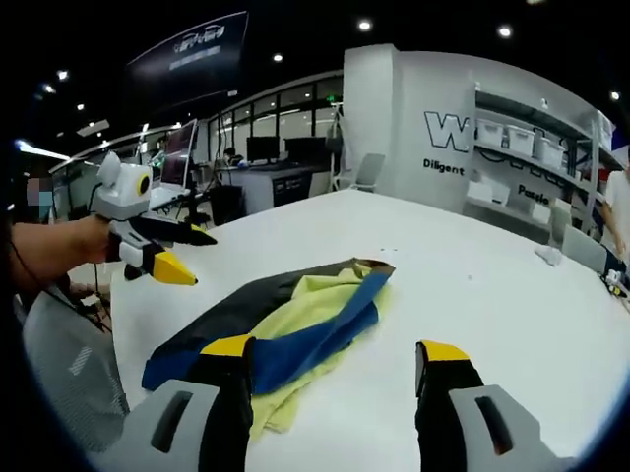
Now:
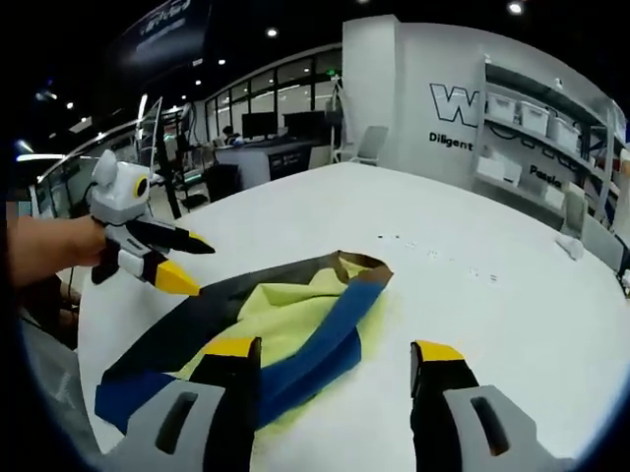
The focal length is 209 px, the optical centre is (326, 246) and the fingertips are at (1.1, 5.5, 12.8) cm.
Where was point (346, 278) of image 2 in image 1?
[361, 276]
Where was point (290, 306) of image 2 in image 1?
[322, 291]
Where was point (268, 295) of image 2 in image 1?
[308, 284]
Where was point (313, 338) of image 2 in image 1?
[336, 317]
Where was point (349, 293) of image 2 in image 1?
[364, 283]
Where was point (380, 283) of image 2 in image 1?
[385, 274]
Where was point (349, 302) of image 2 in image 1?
[364, 289]
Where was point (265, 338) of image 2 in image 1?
[302, 317]
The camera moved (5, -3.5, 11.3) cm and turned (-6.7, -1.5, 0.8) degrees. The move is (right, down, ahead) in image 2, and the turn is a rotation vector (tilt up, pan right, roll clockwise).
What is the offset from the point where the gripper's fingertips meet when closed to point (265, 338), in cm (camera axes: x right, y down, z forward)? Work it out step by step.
Match in image 1: (302, 317)
Lens distortion: too large to triangulate
Depth ≈ 18.2 cm
Right of the camera ≈ -5.9 cm
Down from the camera ≈ 9.0 cm
Offset = (right, down, depth) − fingertips = (-5.9, 9.0, 18.2) − (1.1, 5.5, 12.8) = (-7.0, 3.5, 5.4) cm
Between the fingers? no
